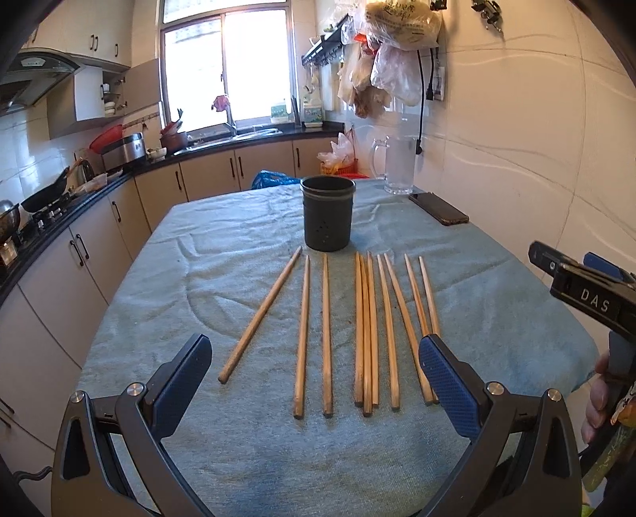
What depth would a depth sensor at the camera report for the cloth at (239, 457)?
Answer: 13.7 centimeters
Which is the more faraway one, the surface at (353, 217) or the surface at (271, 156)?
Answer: The surface at (271, 156)
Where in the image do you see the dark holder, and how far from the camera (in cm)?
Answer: (327, 215), 33.9 centimeters
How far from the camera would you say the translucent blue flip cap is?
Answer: I can't see the translucent blue flip cap here.
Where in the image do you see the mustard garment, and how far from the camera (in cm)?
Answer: I can't answer that: there isn't a mustard garment in the photo.
